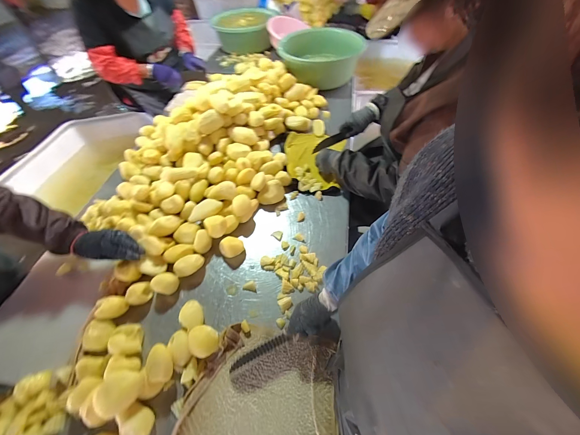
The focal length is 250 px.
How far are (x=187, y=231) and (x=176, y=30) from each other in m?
1.195

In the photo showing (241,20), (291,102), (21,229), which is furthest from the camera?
(241,20)

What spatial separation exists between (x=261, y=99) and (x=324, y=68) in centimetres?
37.3

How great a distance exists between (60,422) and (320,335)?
555 millimetres

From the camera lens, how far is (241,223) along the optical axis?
2.549 ft

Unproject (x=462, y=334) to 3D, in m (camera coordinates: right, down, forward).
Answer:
(0.136, 0.092, 0.197)

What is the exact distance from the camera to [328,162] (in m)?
0.858

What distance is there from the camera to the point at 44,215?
24.54 inches

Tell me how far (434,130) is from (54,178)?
1.765 meters

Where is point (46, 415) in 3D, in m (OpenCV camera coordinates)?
(-0.498, 0.404, 0.513)

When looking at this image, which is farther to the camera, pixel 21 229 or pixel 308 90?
pixel 308 90

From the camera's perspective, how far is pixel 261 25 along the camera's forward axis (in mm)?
1475

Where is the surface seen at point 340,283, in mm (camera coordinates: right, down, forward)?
(103, 135, 510)

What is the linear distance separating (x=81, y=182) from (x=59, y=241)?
1.060 m

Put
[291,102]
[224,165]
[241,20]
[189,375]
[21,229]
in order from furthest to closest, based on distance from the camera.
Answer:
[241,20]
[291,102]
[224,165]
[21,229]
[189,375]

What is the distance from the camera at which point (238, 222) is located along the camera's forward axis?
0.760 meters

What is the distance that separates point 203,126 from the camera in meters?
0.906

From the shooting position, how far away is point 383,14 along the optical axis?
1.836 feet

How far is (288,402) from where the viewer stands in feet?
1.673

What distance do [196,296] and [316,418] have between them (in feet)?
1.272

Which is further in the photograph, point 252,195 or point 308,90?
point 308,90

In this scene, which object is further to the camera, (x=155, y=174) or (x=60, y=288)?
(x=155, y=174)

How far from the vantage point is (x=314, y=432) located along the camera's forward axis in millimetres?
483
